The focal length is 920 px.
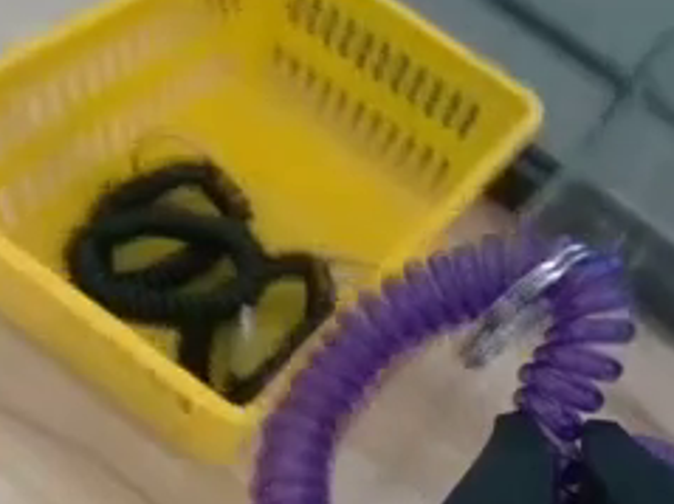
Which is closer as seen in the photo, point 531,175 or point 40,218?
point 40,218

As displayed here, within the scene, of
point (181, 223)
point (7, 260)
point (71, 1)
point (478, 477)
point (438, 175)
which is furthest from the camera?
point (71, 1)

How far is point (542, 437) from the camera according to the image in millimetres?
96

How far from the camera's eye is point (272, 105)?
1.086 ft

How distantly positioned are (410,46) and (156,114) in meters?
0.08

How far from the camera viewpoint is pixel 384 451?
10.36 inches

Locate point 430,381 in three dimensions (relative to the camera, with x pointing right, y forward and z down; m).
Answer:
(0.030, 0.282, 0.040)

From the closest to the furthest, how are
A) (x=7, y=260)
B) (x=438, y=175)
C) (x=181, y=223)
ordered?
(x=7, y=260) < (x=181, y=223) < (x=438, y=175)

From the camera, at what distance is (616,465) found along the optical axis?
87mm

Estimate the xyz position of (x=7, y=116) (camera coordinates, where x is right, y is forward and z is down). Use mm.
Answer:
(-83, 253, -35)

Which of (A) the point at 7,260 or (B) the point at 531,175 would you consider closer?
(A) the point at 7,260

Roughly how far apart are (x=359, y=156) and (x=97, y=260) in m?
0.11

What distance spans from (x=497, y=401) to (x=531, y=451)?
0.641 feet

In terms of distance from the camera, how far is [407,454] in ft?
0.87

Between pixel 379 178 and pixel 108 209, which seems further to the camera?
pixel 379 178

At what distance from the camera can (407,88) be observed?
1.012ft

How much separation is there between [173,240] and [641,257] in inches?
6.39

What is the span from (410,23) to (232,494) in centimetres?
15.6

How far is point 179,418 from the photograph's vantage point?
0.23 m

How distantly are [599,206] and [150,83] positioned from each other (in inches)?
6.28

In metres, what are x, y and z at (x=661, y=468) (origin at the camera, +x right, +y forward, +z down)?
(0.032, 0.085, 0.021)

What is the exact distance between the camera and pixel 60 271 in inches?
10.81

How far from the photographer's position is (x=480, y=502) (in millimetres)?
79
